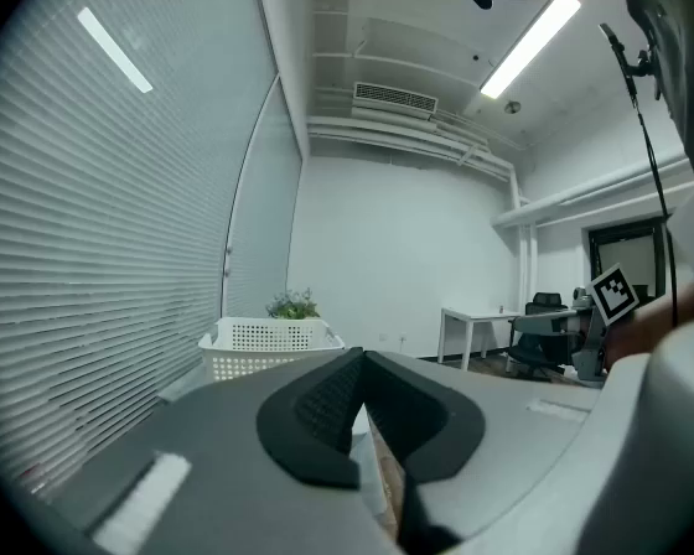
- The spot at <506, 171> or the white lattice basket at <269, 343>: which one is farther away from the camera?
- It would be the spot at <506, 171>.
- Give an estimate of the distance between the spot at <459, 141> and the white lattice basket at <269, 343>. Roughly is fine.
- Estimated: 9 feet.
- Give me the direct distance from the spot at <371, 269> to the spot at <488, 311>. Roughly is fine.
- That's roughly 5 feet.
